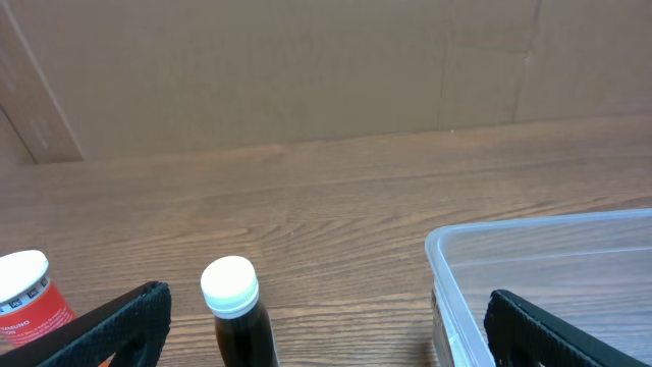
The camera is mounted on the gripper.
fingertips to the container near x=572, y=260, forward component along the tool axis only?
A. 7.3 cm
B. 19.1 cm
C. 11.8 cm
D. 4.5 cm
C
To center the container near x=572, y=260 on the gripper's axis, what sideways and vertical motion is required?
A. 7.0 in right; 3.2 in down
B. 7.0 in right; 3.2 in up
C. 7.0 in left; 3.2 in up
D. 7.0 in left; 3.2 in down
A
